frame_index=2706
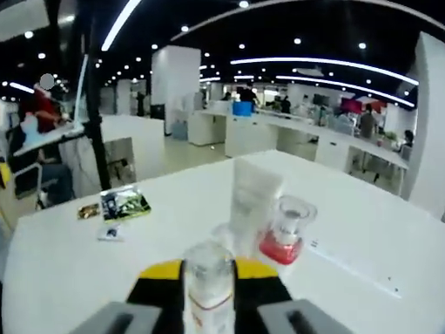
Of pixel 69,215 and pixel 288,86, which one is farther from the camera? pixel 288,86
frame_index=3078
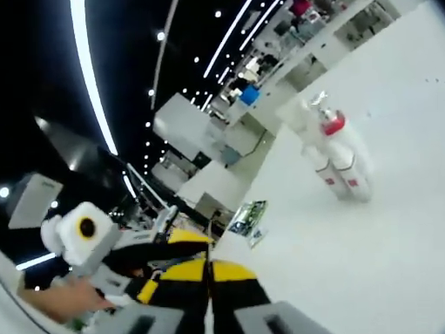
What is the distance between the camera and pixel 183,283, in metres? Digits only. 0.08
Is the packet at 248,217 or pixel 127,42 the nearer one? packet at 248,217
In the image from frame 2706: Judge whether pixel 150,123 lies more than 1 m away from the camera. yes
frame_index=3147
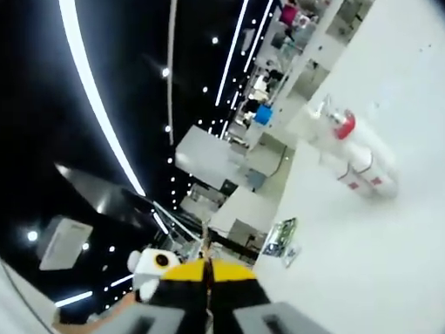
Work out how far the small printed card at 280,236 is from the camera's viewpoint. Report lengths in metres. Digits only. 0.50
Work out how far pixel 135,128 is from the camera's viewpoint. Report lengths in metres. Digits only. 3.07
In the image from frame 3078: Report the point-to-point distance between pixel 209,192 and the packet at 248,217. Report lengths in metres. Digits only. 1.57
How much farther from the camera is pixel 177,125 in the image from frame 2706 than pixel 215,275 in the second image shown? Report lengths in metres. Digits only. 3.99
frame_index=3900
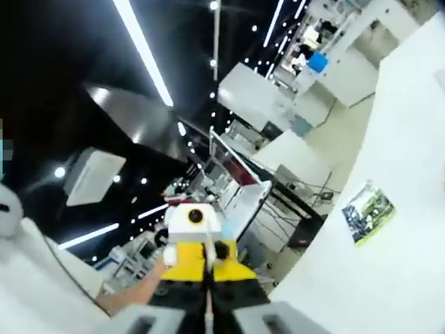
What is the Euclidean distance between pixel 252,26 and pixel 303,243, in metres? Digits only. 4.78
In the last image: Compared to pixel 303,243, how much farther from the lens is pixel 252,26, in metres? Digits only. 2.24
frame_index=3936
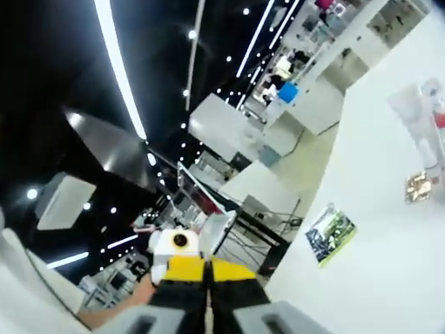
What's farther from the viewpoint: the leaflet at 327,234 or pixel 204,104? pixel 204,104
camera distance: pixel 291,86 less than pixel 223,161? yes
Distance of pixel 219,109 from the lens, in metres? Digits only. 4.72
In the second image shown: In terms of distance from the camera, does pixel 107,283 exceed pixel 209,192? no
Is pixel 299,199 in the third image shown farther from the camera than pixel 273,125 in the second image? no
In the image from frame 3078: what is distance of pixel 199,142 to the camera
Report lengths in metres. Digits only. 4.60
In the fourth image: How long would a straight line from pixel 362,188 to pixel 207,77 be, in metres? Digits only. 4.22
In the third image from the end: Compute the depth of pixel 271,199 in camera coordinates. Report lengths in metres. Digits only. 3.19
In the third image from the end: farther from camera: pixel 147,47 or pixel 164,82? pixel 164,82
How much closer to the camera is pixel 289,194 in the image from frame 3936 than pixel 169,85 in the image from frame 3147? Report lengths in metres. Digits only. 1.00
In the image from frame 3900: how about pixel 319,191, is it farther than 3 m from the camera no
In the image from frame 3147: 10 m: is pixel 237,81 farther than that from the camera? no
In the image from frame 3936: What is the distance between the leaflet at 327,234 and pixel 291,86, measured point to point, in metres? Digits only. 2.89
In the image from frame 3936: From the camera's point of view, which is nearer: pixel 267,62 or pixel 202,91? pixel 202,91
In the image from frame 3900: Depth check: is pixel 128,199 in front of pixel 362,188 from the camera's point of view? no
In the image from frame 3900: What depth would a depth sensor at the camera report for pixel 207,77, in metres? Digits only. 3.94
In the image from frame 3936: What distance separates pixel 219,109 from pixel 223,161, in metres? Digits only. 1.40
